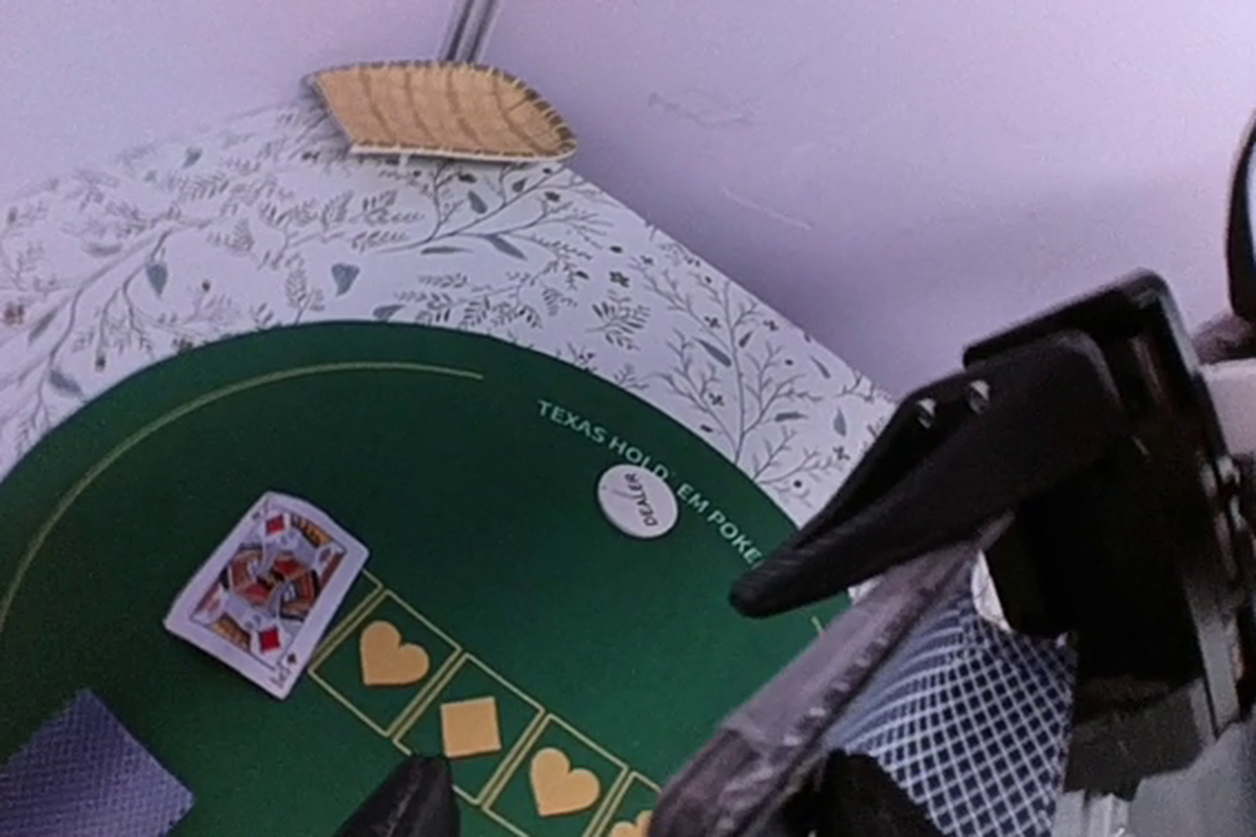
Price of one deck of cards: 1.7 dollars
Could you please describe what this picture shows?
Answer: A black gripper is over a table with a patterned white cover and a green poker mat, on which there are a face-up playing card, a white dealer button and a blue patterned item, with a woven tray-like object near the table's far edge.
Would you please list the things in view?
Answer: Poker mat, playing cards, dealer button, woven tray-like object, patterned table cover, black gripper
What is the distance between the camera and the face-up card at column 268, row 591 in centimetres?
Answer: 29.3cm.
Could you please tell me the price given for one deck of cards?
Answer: 1.7 dollars
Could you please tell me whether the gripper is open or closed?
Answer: It looks open.
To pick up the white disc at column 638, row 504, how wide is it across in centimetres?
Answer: 4.7cm.
